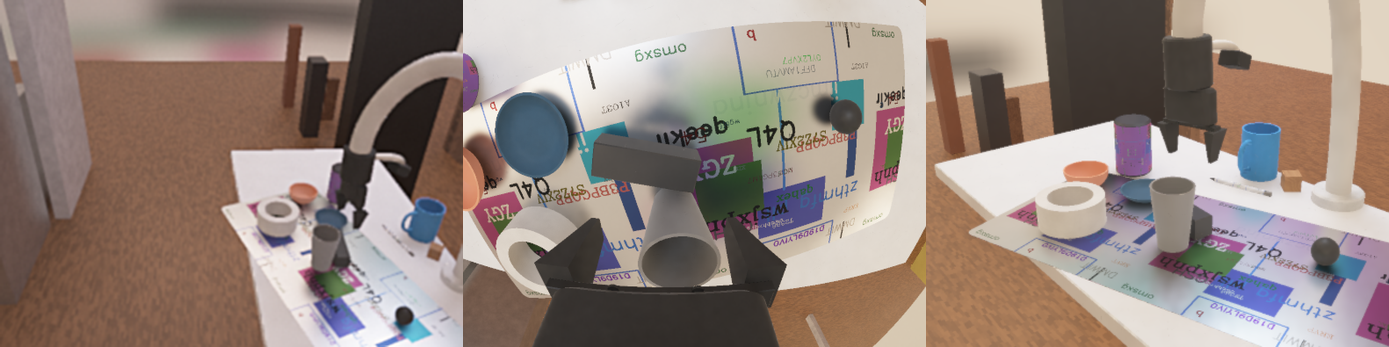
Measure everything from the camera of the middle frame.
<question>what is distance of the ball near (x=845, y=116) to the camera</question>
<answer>~23 cm</answer>
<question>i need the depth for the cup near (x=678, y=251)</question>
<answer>~24 cm</answer>
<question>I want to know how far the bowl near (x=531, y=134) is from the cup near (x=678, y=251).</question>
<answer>~20 cm</answer>
